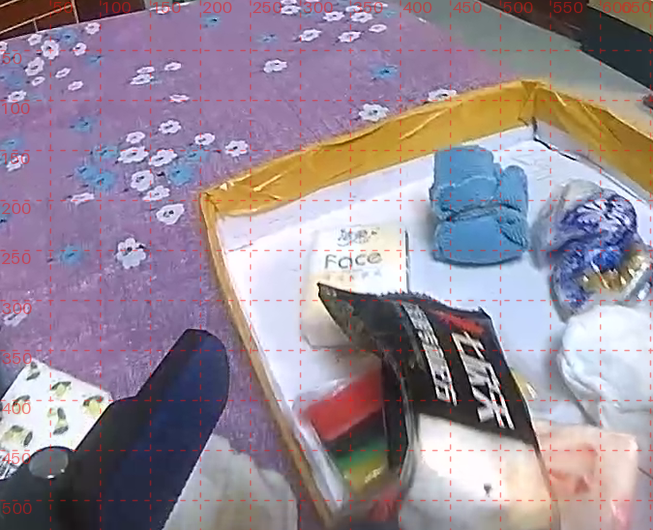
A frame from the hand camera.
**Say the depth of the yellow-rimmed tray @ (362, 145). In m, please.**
Somewhere near 0.336m.

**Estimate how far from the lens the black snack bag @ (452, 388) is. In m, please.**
The depth is 0.173m.

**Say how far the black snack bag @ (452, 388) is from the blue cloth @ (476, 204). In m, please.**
They're about 0.133m apart.

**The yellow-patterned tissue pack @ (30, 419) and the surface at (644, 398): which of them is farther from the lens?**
The yellow-patterned tissue pack @ (30, 419), it's more distant.

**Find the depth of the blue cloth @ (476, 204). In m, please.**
Roughly 0.282m.

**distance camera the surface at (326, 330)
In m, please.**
Looks like 0.269m.

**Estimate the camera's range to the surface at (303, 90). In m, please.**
Maybe 0.481m.

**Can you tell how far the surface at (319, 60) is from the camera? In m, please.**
Approximately 0.526m.

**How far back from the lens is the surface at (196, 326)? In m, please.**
0.298m from the camera.

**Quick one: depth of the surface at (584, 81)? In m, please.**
I'd say 1.981m.

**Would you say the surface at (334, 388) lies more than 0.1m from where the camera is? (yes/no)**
yes

